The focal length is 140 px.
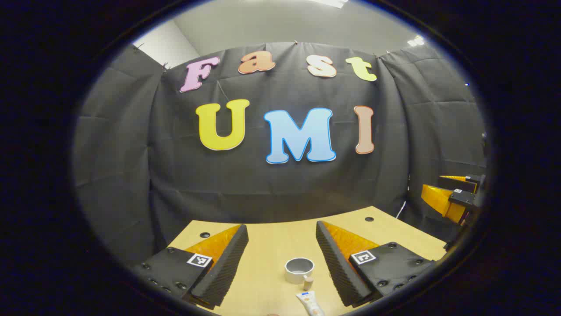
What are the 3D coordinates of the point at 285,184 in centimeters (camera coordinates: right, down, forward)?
(3.1, 14.8, 75.9)

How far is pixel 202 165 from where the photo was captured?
0.73m

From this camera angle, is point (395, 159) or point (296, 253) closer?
point (296, 253)

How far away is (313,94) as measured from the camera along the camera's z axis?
0.70 m

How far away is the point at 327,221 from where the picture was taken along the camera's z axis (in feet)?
2.27

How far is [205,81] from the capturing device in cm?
66.5

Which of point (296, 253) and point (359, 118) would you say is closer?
point (296, 253)

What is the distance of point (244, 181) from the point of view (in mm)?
750

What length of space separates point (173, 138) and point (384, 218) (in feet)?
4.64

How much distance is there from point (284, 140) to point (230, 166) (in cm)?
33.6

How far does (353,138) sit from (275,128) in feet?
1.50

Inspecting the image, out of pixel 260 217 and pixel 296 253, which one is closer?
pixel 296 253

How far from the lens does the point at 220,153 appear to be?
0.74 meters

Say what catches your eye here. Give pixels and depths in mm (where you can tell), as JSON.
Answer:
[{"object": "toothpaste tube", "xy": [310, 303]}, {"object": "wooden desktop", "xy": [267, 254], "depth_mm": 449}, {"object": "grey cup", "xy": [299, 269]}]

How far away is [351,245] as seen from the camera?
81 mm

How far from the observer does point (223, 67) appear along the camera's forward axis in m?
0.66

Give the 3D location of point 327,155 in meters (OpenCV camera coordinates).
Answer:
(0.259, -0.038, 0.729)

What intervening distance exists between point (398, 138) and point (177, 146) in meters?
1.39
